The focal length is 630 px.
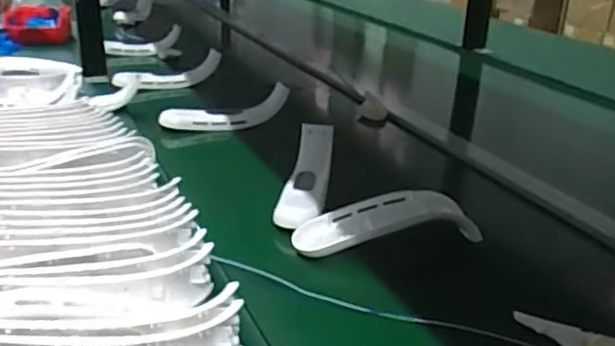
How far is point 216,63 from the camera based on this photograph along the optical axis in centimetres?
124.5

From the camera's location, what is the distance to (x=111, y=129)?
2.671ft

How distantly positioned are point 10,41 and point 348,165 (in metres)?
0.862

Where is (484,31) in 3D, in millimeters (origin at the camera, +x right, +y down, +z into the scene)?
(488, -391, 1731)

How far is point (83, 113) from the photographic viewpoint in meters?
0.863

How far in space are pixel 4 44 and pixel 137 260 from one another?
1.126 metres

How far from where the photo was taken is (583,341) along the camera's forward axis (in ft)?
1.643

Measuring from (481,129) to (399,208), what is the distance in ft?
3.111

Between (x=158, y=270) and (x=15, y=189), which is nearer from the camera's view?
(x=158, y=270)

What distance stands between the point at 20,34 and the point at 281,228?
3.453 feet

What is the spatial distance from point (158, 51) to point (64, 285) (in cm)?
102.1

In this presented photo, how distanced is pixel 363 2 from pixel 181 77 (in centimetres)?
178.1

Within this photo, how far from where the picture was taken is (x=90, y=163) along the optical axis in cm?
69.4

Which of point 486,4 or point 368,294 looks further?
point 486,4

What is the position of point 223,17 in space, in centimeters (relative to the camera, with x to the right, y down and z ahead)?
(-27.8, -51.7, 207.2)

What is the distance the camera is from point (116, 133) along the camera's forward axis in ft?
2.628

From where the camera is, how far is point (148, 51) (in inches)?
55.90

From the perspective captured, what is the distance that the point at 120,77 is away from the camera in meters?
1.160

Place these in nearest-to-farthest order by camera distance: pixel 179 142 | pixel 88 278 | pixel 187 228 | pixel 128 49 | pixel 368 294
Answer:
pixel 88 278
pixel 187 228
pixel 368 294
pixel 179 142
pixel 128 49

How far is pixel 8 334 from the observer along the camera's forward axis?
0.421m

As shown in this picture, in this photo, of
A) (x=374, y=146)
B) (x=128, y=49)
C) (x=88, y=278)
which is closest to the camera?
(x=88, y=278)

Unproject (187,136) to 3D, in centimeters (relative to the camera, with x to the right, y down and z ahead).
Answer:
(-18.6, -5.7, 97.2)

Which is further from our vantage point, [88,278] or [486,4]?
[486,4]
